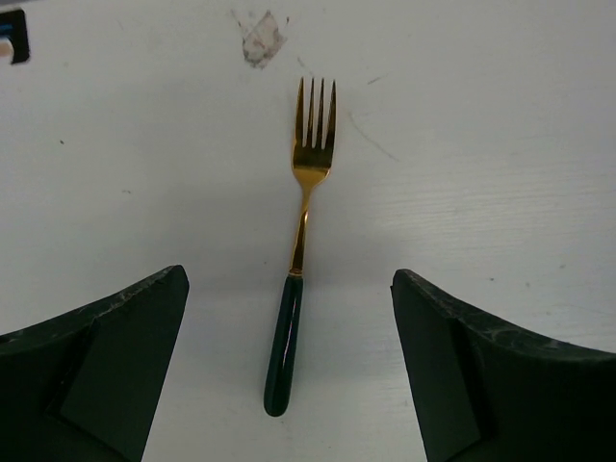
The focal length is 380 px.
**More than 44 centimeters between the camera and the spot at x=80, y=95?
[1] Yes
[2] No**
[2] No

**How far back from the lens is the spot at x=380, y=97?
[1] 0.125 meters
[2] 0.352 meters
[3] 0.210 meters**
[3] 0.210 meters

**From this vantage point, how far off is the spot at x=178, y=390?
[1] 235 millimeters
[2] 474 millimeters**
[1] 235 millimeters

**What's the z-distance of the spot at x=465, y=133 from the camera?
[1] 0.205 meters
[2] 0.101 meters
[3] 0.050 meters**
[1] 0.205 meters

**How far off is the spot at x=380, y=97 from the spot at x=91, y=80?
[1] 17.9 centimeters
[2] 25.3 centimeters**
[1] 17.9 centimeters

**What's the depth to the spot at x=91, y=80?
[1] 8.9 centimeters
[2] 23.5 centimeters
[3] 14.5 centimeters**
[2] 23.5 centimeters

